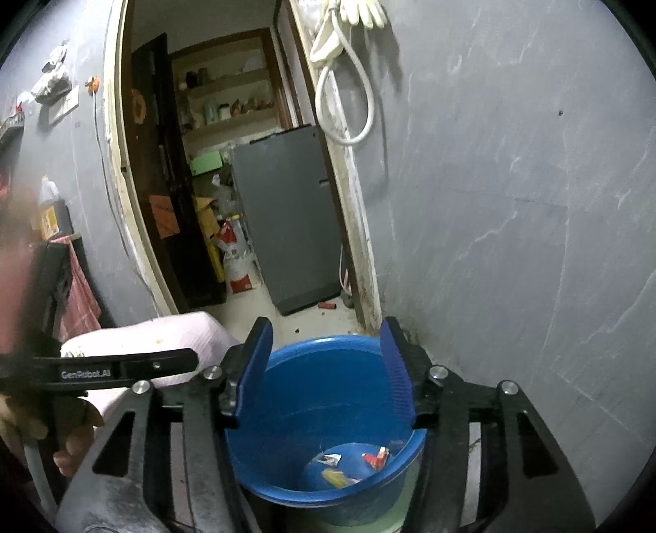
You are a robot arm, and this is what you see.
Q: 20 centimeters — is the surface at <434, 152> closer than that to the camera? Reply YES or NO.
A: NO
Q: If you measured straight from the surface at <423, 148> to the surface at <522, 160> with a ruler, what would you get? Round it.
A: About 28 centimeters.
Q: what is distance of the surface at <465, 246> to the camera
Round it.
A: It's 51 centimeters away.
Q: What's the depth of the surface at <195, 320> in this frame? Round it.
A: Roughly 33 centimeters from the viewpoint.
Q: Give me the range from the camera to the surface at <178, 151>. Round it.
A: Depth: 133 centimeters.
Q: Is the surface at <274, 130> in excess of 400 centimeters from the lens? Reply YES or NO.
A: NO
